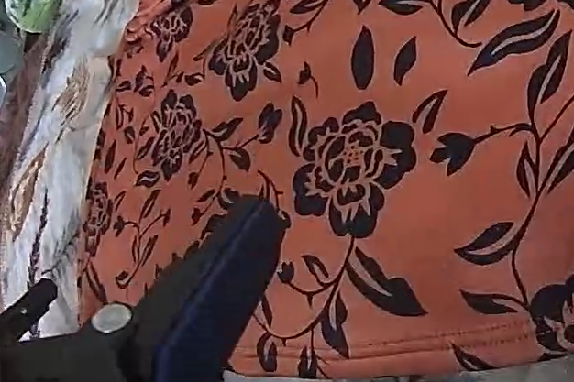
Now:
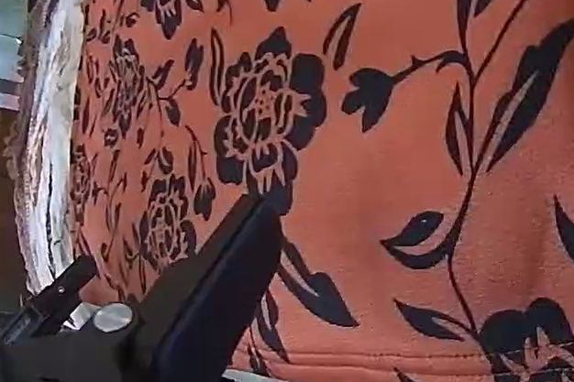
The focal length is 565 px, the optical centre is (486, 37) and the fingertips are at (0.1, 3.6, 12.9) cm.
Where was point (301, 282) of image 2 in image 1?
[376, 287]
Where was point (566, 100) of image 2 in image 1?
out of view
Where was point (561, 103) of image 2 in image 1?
out of view
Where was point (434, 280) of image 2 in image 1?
[498, 271]
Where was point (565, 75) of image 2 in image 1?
out of view
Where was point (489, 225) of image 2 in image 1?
[544, 229]
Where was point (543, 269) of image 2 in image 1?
out of view
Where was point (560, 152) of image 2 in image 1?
out of view
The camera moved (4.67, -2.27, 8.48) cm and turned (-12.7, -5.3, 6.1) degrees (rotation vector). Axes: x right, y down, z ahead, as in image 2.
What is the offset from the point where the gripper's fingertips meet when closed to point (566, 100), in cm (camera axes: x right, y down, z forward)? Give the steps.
In image 1: out of view, so can't triangulate
Depth ≈ 12.0 cm
Right of the camera = (x − centre x) × depth ÷ focal length = (566 − 486) × 12.0 ÷ 565 = 1.7 cm
Down from the camera = (y − centre y) × depth ÷ focal length = (100 − 37) × 12.0 ÷ 565 = 1.3 cm
Offset = (right, down, depth) − fingertips = (1.7, 1.3, 12.0) − (0.1, 3.6, 12.9) = (1.6, -2.3, -0.9) cm
Would closing now pinch that exact spot? no
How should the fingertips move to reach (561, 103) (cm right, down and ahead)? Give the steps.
In image 1: out of view, so can't triangulate
Depth ≈ 12.0 cm
Right of the camera = (x − centre x) × depth ÷ focal length = (561 − 486) × 12.0 ÷ 565 = 1.6 cm
Down from the camera = (y − centre y) × depth ÷ focal length = (103 − 37) × 12.0 ÷ 565 = 1.4 cm
Offset = (right, down, depth) − fingertips = (1.6, 1.4, 12.0) − (0.1, 3.6, 12.9) = (1.5, -2.2, -0.9) cm
Would closing now pinch that exact spot? no
